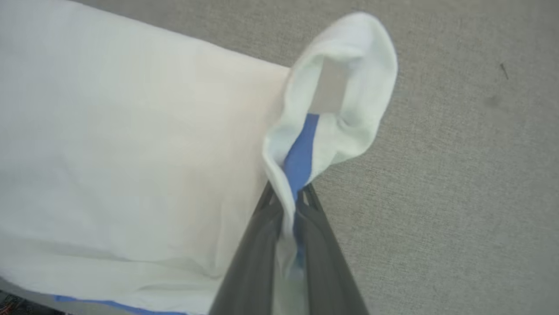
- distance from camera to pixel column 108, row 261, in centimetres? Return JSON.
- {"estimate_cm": 14.9}
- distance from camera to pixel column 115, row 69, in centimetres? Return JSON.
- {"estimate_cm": 14.2}
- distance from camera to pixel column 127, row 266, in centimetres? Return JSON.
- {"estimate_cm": 14.9}
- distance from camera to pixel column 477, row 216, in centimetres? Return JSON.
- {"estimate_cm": 16.3}
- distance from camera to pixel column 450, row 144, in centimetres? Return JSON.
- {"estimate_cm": 16.0}
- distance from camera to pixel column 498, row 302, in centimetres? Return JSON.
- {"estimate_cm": 16.7}
